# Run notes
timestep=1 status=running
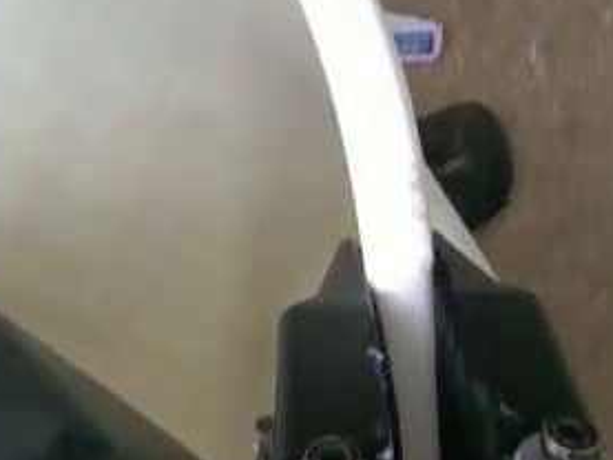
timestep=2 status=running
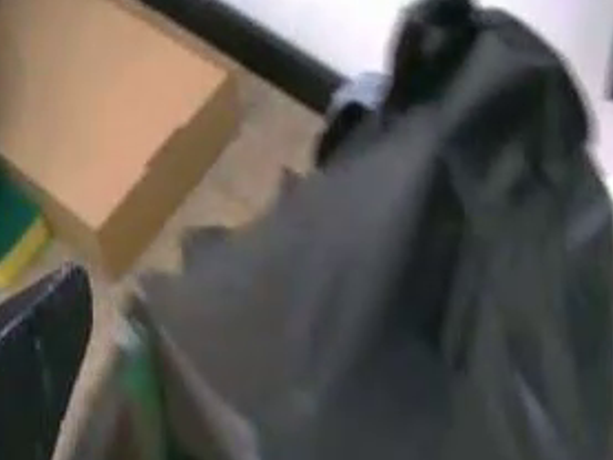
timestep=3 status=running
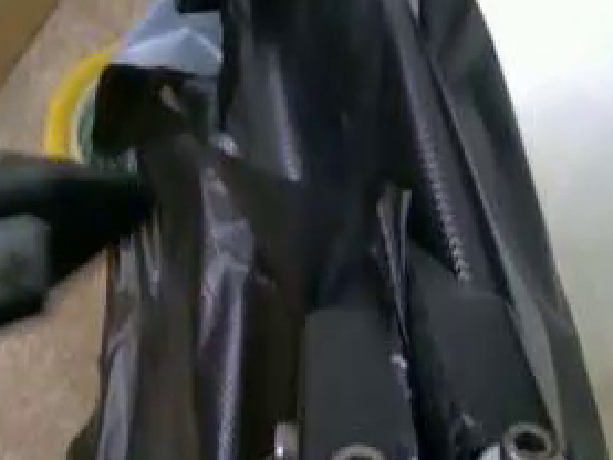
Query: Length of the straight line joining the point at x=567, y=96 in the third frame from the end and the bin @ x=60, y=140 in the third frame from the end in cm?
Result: 29.4cm.
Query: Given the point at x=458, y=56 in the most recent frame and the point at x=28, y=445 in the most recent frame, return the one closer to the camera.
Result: The point at x=458, y=56 in the most recent frame.
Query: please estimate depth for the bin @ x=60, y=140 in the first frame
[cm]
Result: 22.8cm.
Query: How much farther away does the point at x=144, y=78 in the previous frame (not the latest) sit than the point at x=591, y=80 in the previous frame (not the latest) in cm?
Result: 19.3cm.
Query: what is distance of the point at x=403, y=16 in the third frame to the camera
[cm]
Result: 13.9cm.
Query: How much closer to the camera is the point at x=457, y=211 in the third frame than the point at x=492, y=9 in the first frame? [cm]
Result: 31.2cm.
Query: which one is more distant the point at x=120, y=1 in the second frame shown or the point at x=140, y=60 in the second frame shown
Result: The point at x=120, y=1 in the second frame shown.
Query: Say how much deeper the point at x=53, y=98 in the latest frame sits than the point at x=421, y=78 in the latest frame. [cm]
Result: 39.1cm.
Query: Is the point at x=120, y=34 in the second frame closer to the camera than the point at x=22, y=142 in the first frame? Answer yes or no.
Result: No.
